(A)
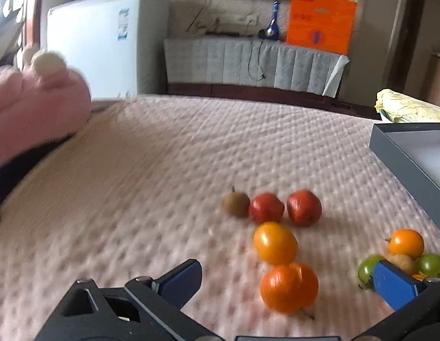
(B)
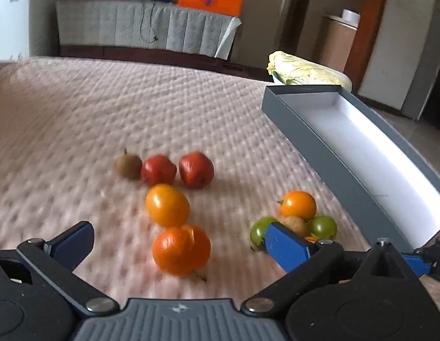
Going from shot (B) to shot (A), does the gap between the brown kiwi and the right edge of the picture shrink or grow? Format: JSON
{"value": "shrink"}
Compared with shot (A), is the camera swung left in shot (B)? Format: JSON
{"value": "no"}
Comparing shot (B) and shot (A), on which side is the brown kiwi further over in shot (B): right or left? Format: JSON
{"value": "left"}
